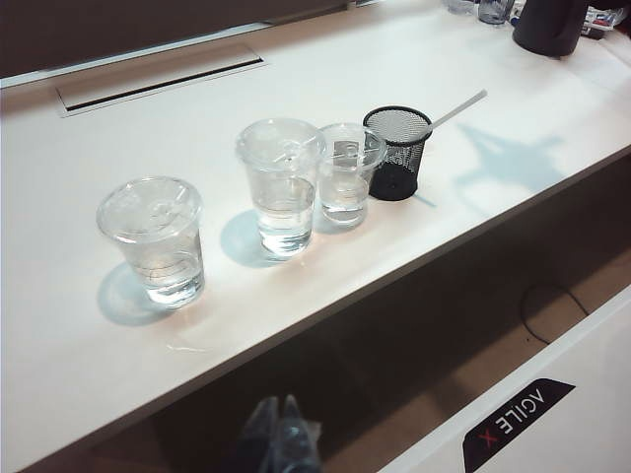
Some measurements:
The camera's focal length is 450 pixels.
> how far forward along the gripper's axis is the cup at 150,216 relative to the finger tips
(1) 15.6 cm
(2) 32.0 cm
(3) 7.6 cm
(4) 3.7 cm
(2) 32.0 cm
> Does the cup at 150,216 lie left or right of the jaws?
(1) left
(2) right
(1) left
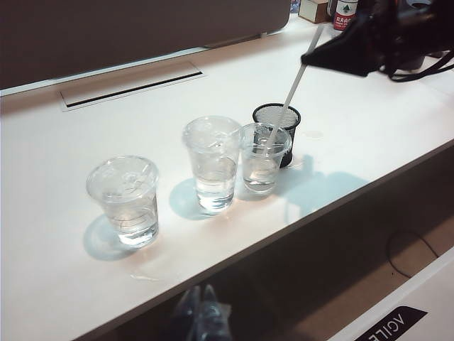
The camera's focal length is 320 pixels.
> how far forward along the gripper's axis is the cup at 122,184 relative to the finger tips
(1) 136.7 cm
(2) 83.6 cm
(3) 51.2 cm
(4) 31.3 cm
(4) 31.3 cm
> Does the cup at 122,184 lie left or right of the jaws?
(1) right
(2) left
(2) left
